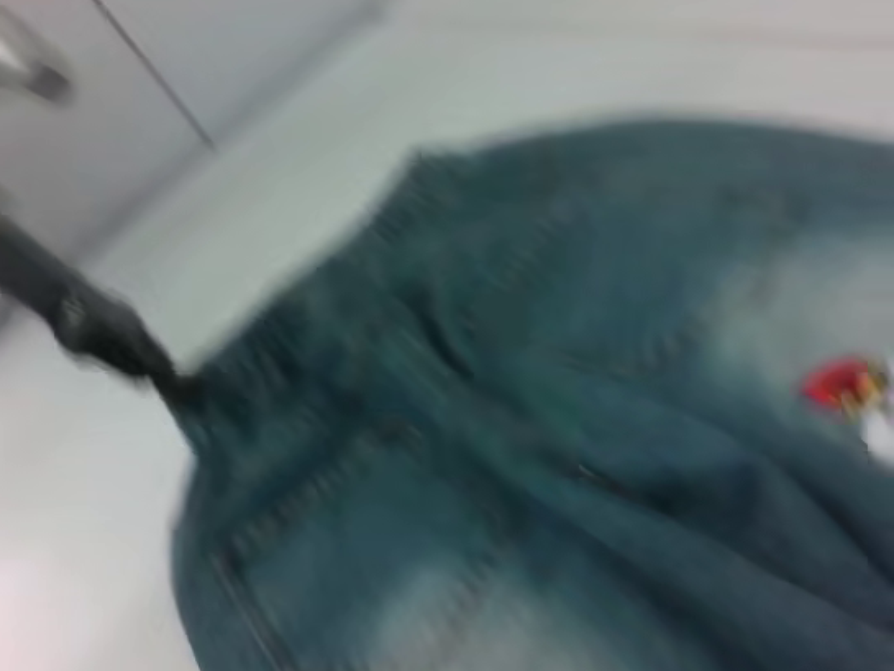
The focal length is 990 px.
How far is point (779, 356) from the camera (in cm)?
40.7
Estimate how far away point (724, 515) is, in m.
0.360
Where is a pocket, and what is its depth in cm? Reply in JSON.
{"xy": [360, 576], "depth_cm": 45.1}
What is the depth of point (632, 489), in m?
0.385
